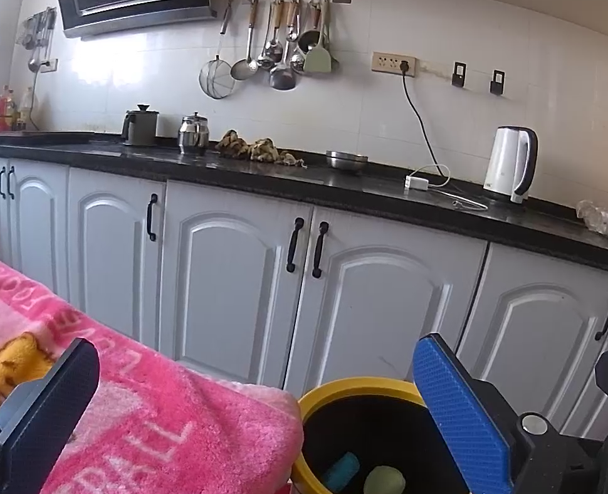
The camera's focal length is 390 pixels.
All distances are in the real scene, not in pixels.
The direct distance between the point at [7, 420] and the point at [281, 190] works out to 31.8 inches.
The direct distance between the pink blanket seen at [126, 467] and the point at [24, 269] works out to 52.7 inches.
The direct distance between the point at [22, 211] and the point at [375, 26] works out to 58.0 inches.
